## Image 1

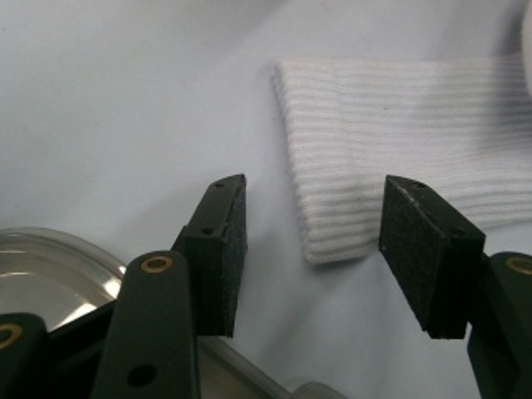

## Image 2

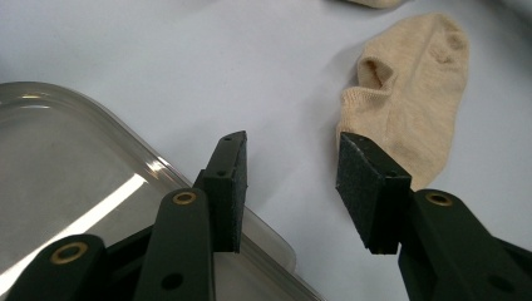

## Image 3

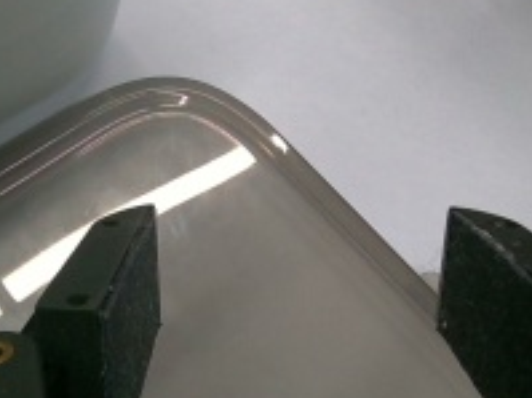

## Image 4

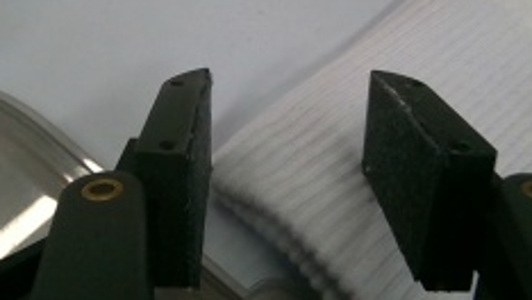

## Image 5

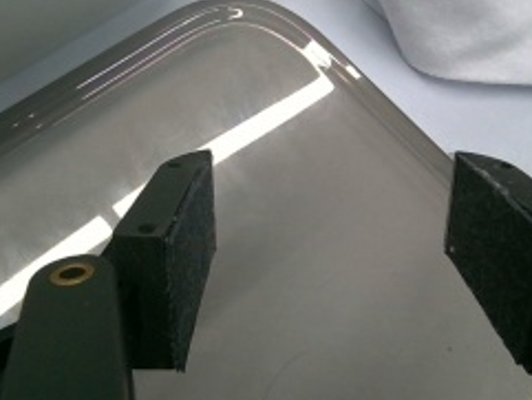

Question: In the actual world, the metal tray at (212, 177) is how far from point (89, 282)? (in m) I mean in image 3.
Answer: 0.089

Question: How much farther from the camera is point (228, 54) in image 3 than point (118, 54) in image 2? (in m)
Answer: 0.056

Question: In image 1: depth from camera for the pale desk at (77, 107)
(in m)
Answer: 0.117

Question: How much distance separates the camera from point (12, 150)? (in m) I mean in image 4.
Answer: 0.107

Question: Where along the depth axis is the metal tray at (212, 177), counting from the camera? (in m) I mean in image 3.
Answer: 0.162

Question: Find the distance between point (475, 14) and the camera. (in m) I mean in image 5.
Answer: 0.159

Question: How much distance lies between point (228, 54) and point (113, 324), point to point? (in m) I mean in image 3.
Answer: 0.130

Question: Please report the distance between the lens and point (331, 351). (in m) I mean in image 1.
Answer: 0.102

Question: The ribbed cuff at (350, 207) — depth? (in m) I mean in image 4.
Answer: 0.103

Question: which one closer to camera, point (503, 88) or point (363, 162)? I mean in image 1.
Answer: point (363, 162)

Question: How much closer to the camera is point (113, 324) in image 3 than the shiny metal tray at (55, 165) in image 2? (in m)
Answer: 0.032

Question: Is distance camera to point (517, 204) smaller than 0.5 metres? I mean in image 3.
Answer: Yep.

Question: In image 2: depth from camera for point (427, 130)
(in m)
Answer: 0.163

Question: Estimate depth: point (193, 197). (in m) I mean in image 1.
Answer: 0.112

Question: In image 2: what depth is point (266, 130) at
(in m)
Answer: 0.139

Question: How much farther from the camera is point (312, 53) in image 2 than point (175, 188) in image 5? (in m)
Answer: 0.084

